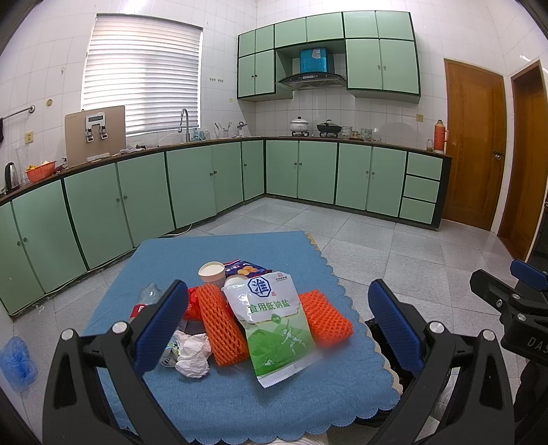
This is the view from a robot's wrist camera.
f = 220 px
> How much farther from the viewer is pixel 445,106 than the paper cup at 211,271 in inches? Leave out the unit.
50.2
> Estimate the distance that separates the snack wrapper at 243,268 and the paper cup at 211,271. (in inches) Leave out the unit.
3.8
> In this picture, how far from the camera is the snack wrapper at 243,268 in inches? Leave out the unit.
18.4
> Determine whether pixel 126,305 is positioned farther from the camera than the blue-clothed table at 242,408.
yes
> For my depth test, please say which of pixel 306,280 and pixel 320,48 is the farther object.
pixel 320,48
> how much behind pixel 189,390 is pixel 306,89
(in inches) Leave out the unit.
91.2
> Can you tell how far pixel 351,292 is from the camera in inches? Leave out the unit.
44.4
